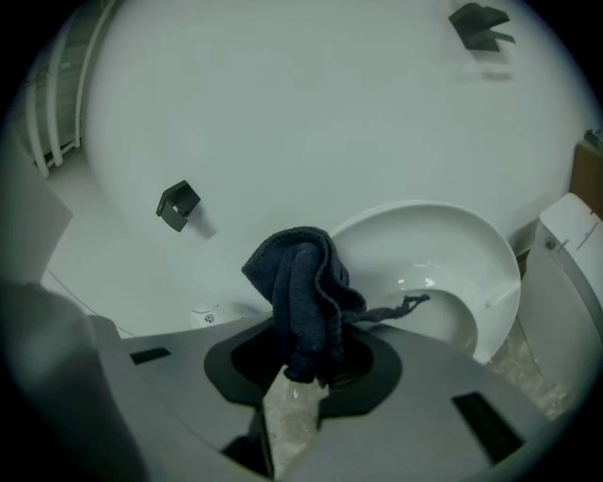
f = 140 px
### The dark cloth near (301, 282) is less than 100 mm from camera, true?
yes

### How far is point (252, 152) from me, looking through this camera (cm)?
34.4 cm

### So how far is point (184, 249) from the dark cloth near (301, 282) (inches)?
38.3 in

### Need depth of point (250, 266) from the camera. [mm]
95 mm

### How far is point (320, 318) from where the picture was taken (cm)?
7.9 cm

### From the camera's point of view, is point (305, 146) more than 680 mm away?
no

